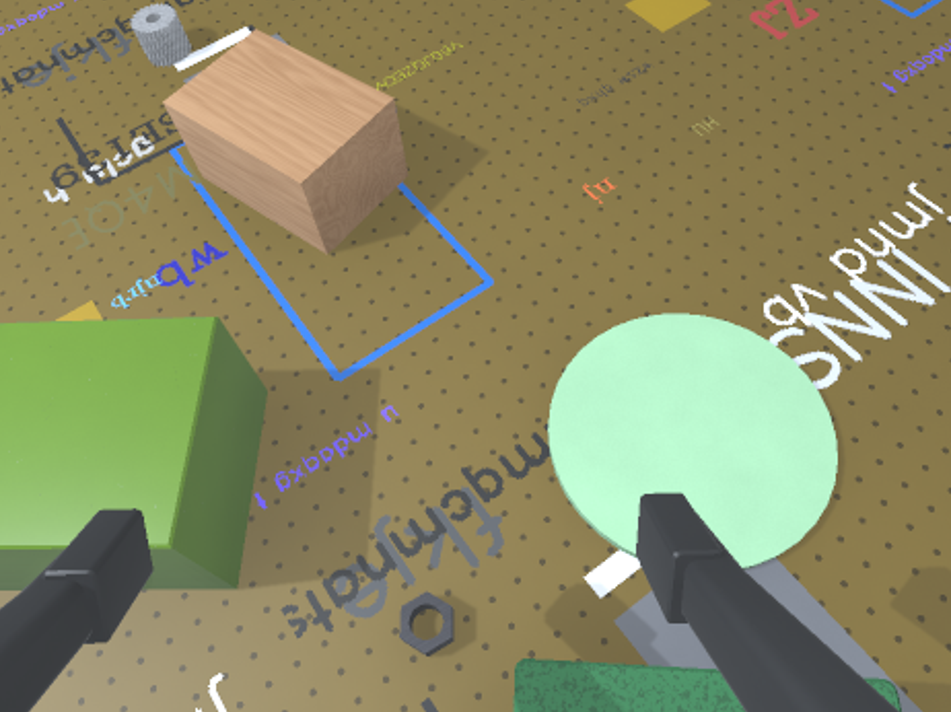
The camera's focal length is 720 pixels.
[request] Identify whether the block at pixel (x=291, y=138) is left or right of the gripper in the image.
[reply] left
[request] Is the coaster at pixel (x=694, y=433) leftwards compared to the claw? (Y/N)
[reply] N
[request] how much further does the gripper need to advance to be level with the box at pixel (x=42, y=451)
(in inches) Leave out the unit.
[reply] 2.8
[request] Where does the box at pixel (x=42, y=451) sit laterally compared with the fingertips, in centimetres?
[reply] left by 10.7
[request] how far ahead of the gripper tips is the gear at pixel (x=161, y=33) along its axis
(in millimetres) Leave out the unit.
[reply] 274
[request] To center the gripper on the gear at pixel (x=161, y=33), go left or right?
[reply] left
